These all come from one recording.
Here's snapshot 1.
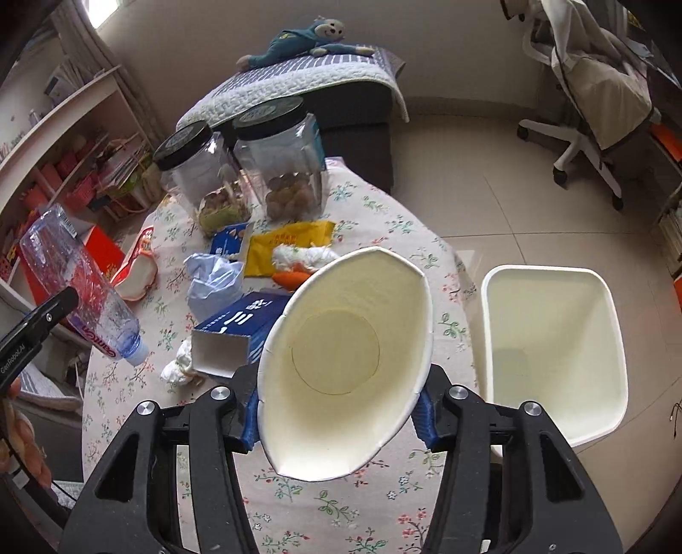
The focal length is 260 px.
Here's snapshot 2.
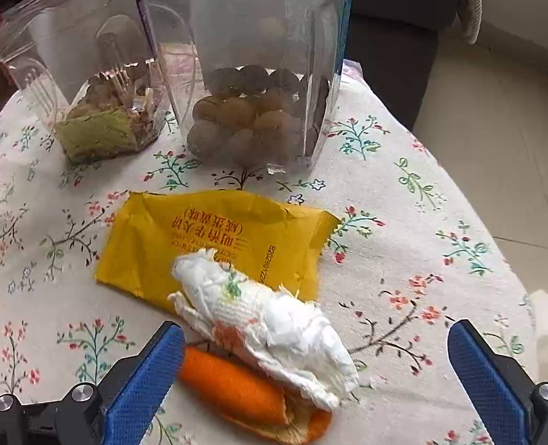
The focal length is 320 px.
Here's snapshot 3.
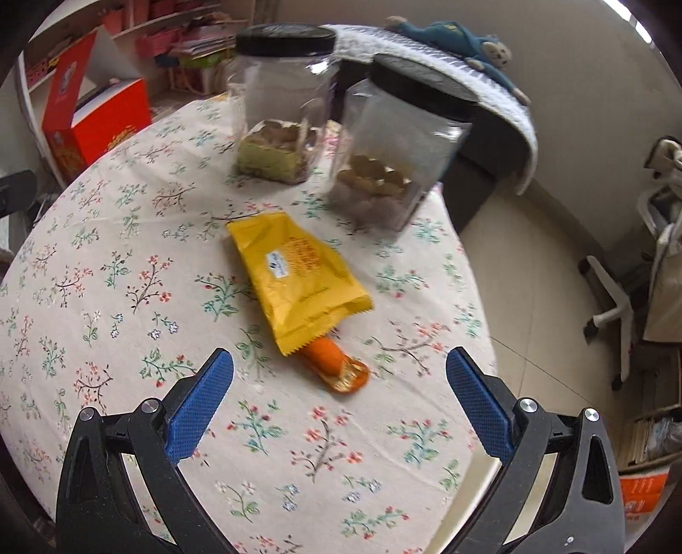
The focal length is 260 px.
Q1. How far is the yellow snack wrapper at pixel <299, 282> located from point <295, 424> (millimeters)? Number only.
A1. 104

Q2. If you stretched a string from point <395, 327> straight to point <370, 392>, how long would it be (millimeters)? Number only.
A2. 59

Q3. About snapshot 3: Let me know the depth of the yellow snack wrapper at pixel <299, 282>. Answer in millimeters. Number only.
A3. 191

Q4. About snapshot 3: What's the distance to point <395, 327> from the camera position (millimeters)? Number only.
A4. 214

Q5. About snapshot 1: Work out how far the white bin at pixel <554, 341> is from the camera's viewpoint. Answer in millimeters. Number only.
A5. 327

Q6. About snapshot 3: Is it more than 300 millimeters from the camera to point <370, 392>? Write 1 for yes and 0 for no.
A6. 0

